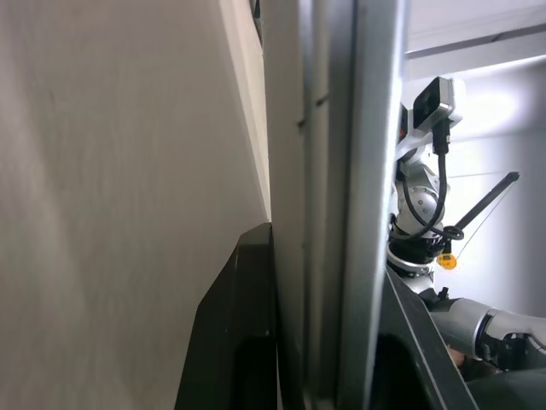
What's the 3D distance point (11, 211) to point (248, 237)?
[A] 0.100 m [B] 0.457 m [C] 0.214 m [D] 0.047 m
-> [D]
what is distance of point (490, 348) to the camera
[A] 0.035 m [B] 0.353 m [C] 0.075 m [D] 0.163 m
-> [B]
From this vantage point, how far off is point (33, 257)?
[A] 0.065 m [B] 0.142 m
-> [A]
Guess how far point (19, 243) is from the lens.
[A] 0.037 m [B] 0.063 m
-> [B]
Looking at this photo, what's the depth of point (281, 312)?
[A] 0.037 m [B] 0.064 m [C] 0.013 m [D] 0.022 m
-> [B]
